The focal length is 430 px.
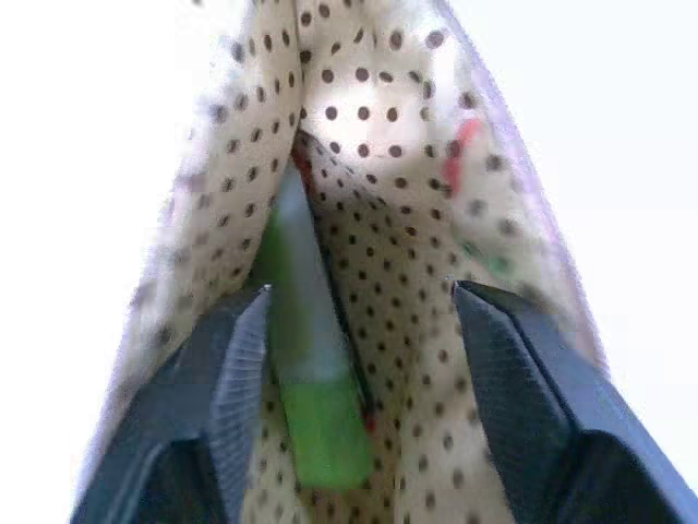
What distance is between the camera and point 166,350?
0.075 m

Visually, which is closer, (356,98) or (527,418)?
(527,418)

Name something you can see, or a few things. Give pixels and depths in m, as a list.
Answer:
- green cap (311, 372): 0.136 m

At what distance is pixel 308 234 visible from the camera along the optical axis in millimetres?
138

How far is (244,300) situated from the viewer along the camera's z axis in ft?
0.273

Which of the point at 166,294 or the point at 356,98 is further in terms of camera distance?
the point at 356,98

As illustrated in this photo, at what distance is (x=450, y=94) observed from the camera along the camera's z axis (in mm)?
83

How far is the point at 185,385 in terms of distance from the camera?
65 millimetres

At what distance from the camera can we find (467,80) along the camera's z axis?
0.257ft

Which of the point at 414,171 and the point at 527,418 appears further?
the point at 414,171

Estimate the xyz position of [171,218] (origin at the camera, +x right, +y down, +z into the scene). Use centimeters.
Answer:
(-2.9, -0.7, 7.2)

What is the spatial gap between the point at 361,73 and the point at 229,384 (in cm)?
8.2

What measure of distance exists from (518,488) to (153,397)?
0.060m

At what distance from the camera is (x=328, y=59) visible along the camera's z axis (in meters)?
0.114

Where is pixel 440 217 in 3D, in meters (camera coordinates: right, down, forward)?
(0.025, -0.011, 0.110)

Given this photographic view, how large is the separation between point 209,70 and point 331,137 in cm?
5.4

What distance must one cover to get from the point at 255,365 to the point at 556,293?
0.058m

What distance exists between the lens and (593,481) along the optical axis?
0.060m
